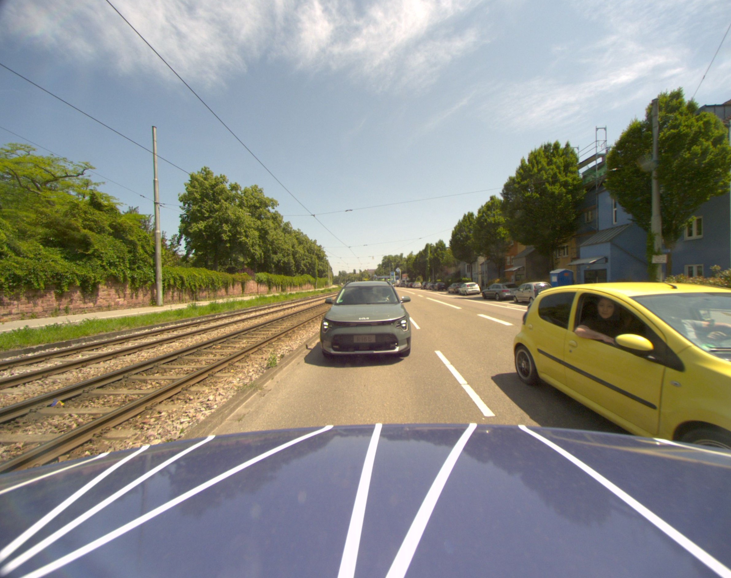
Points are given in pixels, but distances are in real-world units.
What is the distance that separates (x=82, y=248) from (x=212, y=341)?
36.2ft

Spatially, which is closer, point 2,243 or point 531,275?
point 2,243

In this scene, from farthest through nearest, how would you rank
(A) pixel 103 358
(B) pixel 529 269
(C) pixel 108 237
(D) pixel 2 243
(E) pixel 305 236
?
1. (E) pixel 305 236
2. (B) pixel 529 269
3. (C) pixel 108 237
4. (D) pixel 2 243
5. (A) pixel 103 358

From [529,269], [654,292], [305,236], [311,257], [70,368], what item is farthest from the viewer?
[311,257]

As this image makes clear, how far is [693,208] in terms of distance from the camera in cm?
1281

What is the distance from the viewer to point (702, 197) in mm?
12285

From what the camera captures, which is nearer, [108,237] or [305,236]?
[108,237]

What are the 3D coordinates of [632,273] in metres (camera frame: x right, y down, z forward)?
(17.92, -1.05, 17.72)

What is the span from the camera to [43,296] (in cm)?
1288

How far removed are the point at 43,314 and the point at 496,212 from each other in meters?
38.6

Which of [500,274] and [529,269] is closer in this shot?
[529,269]

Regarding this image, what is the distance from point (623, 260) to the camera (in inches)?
697

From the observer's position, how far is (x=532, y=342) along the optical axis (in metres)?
3.62

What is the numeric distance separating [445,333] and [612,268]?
1709 centimetres

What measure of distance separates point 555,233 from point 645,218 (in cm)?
720

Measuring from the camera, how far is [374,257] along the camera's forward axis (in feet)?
151

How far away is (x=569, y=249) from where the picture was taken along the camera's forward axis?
1011 inches

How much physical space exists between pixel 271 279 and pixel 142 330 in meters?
30.4

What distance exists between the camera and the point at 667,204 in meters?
13.6

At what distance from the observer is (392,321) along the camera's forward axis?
5304mm

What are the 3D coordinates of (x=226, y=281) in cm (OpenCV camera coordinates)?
(-1344, -80, 2796)

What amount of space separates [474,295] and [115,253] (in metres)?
31.4

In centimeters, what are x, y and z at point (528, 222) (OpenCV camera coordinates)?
(1384, -566, 2287)
